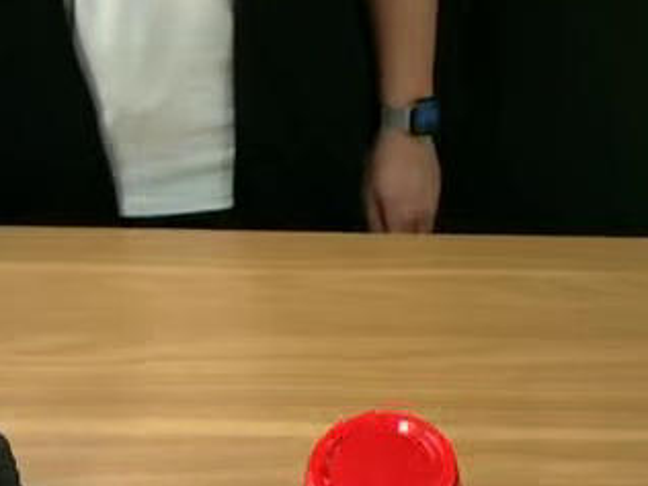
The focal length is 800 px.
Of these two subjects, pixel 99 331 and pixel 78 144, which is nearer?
pixel 99 331

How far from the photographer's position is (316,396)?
1.748 ft

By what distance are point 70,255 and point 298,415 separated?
0.277m

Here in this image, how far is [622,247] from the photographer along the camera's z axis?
657 mm

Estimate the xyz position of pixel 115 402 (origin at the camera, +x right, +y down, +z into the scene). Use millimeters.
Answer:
(-134, 103, 539)

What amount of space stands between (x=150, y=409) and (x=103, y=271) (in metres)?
0.171

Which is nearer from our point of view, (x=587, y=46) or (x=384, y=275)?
(x=384, y=275)

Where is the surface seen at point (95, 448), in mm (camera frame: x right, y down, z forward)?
(-138, 124, 507)

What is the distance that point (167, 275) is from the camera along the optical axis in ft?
2.158

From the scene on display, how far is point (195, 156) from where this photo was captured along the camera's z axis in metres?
0.723

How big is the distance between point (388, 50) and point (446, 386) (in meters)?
0.302

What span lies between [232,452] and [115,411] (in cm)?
8.8

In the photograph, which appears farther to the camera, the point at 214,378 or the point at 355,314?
the point at 355,314

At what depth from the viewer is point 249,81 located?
68.5 centimetres

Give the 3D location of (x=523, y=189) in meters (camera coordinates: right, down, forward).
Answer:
(0.239, -0.064, 0.934)

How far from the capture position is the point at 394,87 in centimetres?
69.2

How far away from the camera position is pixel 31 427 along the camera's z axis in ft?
1.720

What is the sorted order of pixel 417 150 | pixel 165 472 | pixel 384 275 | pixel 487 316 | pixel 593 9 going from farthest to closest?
pixel 593 9 → pixel 417 150 → pixel 384 275 → pixel 487 316 → pixel 165 472

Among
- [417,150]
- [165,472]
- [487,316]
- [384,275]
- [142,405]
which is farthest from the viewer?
[417,150]

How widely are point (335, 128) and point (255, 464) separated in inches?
12.80

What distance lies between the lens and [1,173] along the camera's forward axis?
2.494ft

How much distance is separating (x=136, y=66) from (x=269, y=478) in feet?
1.222

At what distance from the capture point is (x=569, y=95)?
874mm
